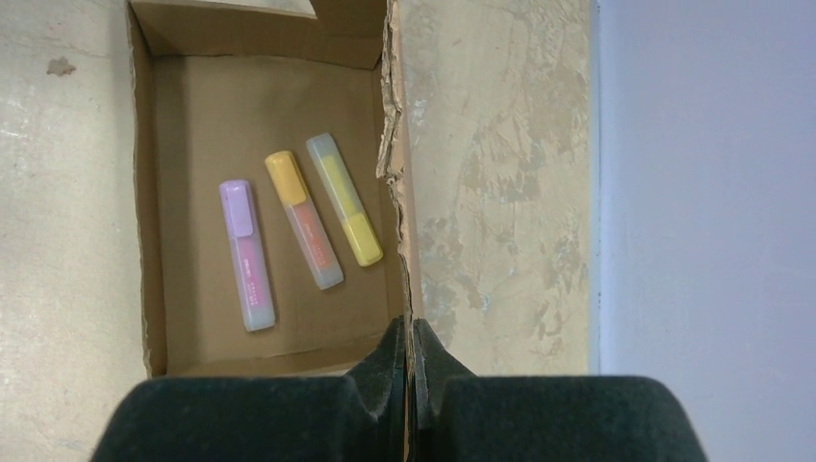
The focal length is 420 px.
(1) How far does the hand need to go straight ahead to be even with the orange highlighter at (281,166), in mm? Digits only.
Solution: 191
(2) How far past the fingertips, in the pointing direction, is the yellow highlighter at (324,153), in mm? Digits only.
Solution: 214
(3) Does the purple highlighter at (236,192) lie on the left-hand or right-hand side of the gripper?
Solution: left
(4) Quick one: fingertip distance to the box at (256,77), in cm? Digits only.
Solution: 28.5
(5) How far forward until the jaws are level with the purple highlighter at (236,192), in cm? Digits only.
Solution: 16.6
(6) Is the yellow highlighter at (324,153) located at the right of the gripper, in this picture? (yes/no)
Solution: No.
